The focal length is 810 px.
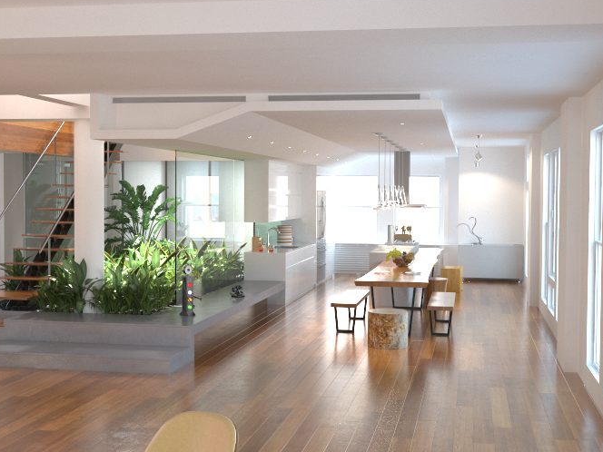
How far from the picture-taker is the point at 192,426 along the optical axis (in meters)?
3.74

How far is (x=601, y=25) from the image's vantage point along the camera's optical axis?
4.07 metres

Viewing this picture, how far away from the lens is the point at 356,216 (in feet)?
57.7

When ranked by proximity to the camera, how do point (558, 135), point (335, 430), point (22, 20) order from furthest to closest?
point (558, 135) > point (335, 430) > point (22, 20)

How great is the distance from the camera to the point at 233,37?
4.55 m

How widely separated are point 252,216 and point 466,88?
6.05 metres

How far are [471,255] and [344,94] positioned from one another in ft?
30.0

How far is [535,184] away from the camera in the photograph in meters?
12.4

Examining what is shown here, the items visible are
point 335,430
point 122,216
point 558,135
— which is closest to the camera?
point 335,430

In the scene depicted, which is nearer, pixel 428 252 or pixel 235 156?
pixel 235 156

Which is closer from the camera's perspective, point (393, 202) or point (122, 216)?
point (393, 202)

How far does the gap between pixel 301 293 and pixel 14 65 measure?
8.29m

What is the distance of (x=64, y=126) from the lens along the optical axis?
11.9 metres

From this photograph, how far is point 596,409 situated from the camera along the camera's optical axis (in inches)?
255

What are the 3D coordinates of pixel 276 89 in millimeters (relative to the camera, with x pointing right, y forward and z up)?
(-228, 7433, 1260)

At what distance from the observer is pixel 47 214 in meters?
11.7

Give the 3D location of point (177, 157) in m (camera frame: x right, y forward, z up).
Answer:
(-1.50, 9.87, 0.83)

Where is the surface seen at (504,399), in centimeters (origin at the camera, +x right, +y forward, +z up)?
(173, 681, -148)

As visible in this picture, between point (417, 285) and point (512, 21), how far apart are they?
5.69m

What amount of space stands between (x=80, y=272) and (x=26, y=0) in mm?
5104

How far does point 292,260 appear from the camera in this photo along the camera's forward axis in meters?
13.1

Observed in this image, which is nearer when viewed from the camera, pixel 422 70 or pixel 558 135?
pixel 422 70

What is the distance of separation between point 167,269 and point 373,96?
4.04m
